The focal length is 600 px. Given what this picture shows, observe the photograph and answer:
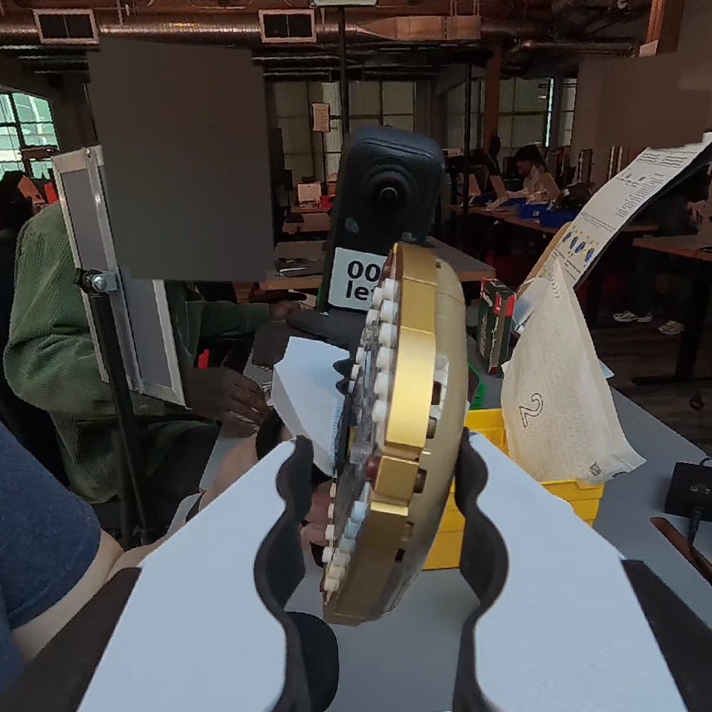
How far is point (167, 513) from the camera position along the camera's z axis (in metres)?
1.14

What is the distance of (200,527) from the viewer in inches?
3.88

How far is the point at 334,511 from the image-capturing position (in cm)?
16.7

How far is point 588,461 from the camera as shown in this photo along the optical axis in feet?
1.85

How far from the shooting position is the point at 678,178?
1057 millimetres

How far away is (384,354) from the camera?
0.434 feet

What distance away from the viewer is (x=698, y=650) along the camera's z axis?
6.9 centimetres

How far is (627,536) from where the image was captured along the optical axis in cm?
63.7

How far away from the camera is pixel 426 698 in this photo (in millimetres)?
430
